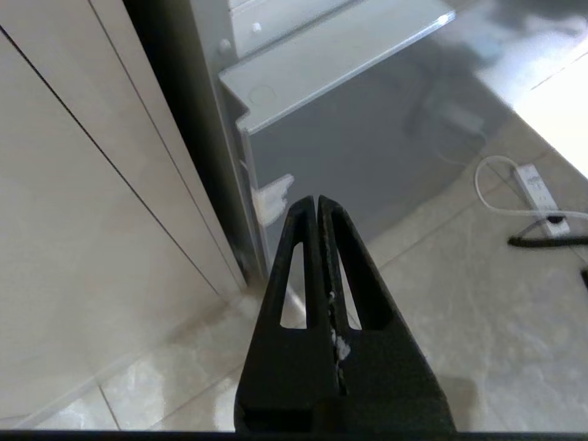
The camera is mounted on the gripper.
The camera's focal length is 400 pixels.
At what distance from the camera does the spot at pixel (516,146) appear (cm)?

121.1

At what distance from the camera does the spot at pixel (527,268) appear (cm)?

104.3

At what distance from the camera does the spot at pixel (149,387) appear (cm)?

91.1

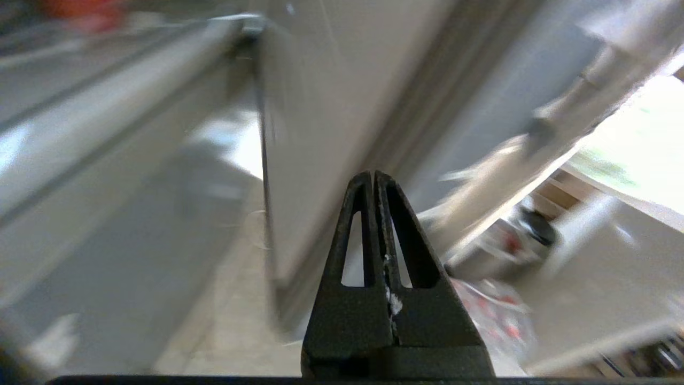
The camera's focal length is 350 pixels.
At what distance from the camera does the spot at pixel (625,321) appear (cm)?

112.1

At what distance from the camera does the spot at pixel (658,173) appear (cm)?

70.2

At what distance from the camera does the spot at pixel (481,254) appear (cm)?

132.8

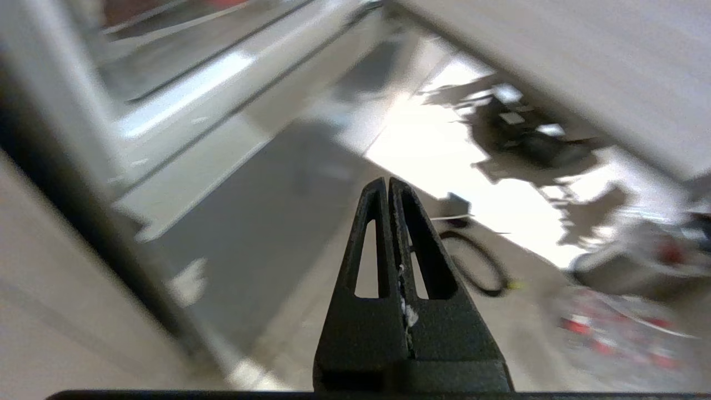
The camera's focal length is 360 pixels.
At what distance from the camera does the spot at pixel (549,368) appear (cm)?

108.4

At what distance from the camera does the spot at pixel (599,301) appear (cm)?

113.9

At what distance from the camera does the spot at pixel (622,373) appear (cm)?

108.6

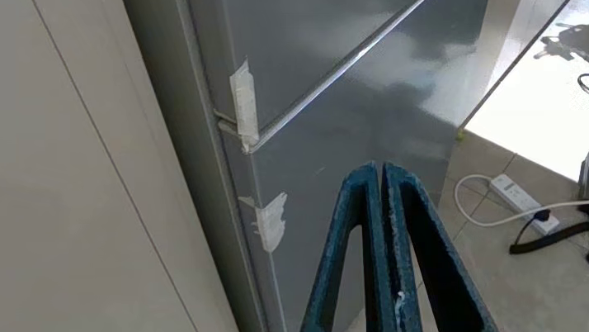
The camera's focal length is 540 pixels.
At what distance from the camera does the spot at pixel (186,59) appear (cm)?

44.7

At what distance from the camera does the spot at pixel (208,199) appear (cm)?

61.2

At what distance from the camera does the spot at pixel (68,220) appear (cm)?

46.6

